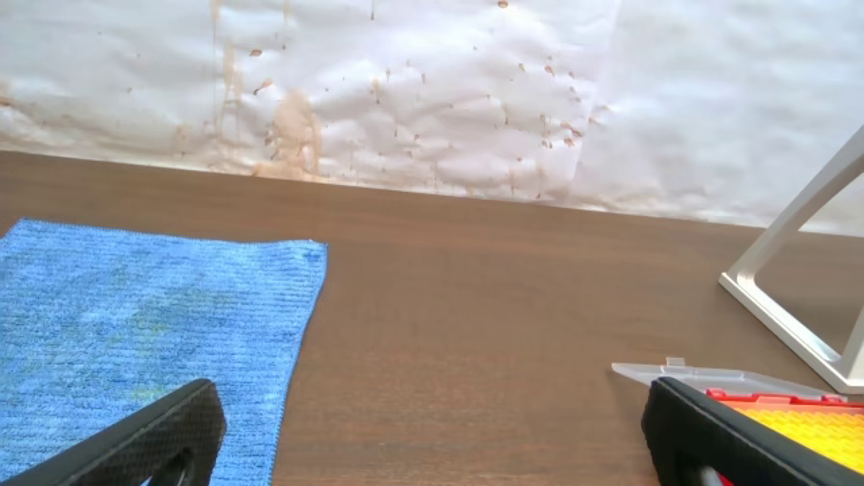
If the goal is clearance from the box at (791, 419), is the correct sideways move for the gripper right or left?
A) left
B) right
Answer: A
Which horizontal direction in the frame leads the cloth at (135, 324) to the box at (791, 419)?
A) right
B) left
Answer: A
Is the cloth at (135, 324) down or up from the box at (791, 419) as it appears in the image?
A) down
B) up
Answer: B
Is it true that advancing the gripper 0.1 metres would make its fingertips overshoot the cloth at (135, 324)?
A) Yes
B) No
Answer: B
